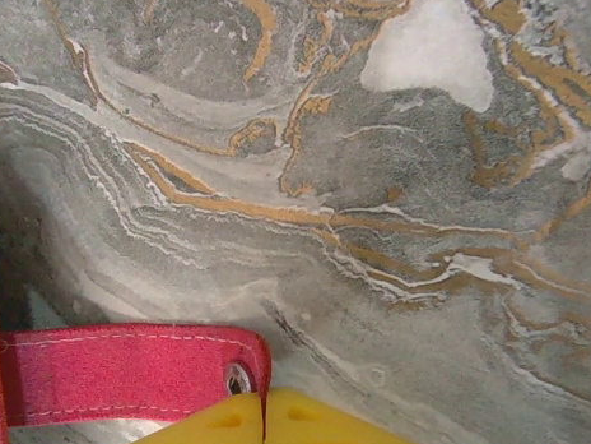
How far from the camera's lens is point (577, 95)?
0.263 feet

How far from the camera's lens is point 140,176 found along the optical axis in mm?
101

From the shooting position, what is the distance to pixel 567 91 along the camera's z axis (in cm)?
8.0

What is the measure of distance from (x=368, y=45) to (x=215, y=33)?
1.12 inches

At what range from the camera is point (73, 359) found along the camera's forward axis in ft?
0.340

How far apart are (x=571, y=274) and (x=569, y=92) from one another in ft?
0.095

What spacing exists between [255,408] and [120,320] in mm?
41

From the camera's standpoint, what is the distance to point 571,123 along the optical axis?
81 millimetres

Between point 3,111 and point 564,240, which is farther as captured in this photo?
point 3,111

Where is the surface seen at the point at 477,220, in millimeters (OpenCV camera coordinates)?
(30, 0, 86)

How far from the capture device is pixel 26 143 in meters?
0.107

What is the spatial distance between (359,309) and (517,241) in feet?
0.096

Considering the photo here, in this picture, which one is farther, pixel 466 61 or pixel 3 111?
pixel 3 111

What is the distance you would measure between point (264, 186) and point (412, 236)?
0.028 m

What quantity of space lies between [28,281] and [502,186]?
0.102m

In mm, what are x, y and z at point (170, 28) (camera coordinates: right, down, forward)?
(-24, -37, 95)

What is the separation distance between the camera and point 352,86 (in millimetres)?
88

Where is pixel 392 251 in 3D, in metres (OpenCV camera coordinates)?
(0.017, 0.005, 0.090)

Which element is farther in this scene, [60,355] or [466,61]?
[60,355]

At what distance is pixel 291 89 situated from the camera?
0.298 ft

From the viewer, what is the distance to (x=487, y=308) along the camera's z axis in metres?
0.088
